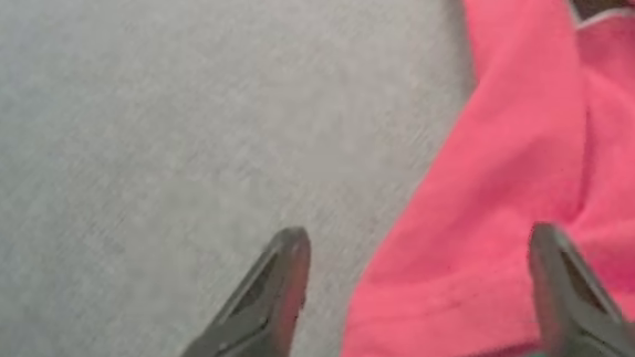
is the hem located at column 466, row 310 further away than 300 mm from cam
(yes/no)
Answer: No
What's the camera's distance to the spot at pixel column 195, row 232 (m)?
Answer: 0.175 m
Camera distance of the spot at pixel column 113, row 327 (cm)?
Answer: 16.5 cm
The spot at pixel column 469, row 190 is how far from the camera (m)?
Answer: 0.135 m
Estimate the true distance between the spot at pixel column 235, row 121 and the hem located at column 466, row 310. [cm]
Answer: 11.4 cm
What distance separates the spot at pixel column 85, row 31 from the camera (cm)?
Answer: 25.1 cm
